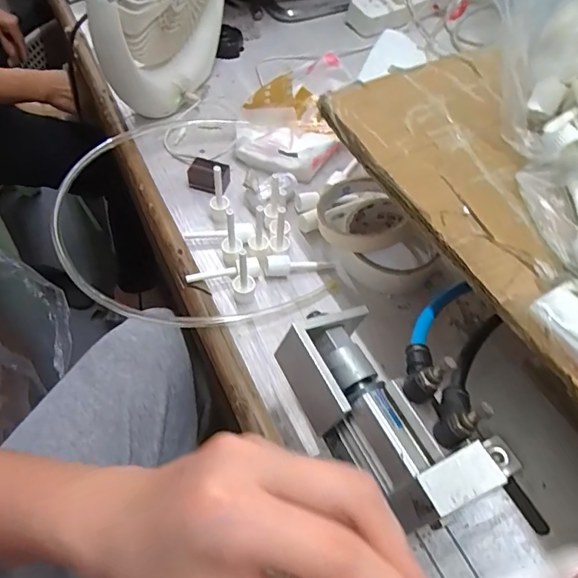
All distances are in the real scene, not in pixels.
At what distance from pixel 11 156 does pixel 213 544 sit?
2.755 ft

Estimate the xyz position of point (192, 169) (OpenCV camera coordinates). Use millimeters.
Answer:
(-99, -122, 460)

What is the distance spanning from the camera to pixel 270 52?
62.3cm

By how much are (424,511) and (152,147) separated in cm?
44.1

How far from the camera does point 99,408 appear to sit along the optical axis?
399 mm

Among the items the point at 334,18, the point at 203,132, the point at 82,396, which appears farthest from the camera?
the point at 334,18

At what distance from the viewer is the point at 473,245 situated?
27.2 cm

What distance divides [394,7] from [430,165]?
44.2 centimetres

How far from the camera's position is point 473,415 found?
0.803 ft

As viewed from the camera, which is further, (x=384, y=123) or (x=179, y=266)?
(x=179, y=266)

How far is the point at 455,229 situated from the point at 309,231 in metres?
0.187

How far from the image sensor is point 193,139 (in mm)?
519

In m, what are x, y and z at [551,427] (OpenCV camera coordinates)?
(0.160, 0.085, 0.311)

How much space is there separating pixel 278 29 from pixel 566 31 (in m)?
0.435

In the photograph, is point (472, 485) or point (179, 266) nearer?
point (472, 485)

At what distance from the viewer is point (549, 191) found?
0.293 m

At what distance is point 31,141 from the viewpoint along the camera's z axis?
2.508 ft

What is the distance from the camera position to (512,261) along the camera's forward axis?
26.8cm

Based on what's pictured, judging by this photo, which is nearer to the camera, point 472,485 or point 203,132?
point 472,485

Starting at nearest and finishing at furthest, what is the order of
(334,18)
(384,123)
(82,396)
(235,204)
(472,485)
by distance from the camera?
1. (472,485)
2. (384,123)
3. (82,396)
4. (235,204)
5. (334,18)

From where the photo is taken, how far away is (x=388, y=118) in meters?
0.332

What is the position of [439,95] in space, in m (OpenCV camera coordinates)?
(0.110, -0.145, 0.353)

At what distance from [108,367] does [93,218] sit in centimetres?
99.0
